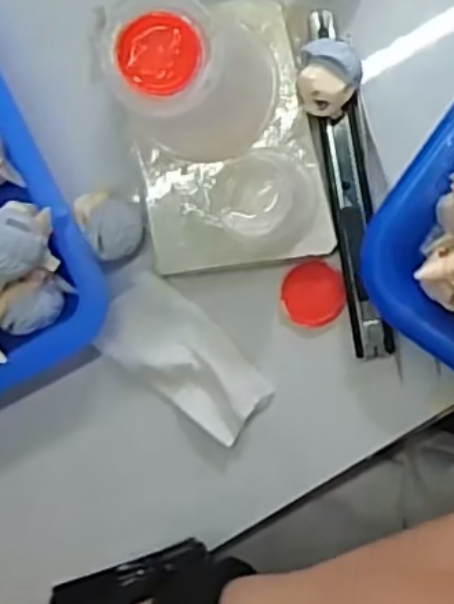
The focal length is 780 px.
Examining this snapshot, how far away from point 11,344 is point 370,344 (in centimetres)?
13.3

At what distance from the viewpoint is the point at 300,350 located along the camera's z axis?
309mm

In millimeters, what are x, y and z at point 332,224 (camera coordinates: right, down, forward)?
(40, -30, 295)

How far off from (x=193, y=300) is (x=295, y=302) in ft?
0.129

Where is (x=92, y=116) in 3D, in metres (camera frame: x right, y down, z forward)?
(-0.053, -0.075, 0.316)

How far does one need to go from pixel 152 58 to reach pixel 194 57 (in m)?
0.013

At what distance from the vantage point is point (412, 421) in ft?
1.002

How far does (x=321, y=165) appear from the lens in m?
0.291

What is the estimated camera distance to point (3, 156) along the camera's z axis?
29.6 cm

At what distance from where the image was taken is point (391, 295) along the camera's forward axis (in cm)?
27.5

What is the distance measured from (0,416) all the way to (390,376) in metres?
0.153

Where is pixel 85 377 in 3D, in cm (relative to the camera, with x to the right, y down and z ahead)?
(-5.3, 2.8, 32.2)

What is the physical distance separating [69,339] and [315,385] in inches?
3.71

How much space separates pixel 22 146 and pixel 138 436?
119 mm

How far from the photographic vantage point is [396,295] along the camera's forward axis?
0.903 ft

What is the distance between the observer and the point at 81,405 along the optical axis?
32.6cm

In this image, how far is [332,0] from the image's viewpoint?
29.2cm

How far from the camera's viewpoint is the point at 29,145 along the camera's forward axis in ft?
0.975
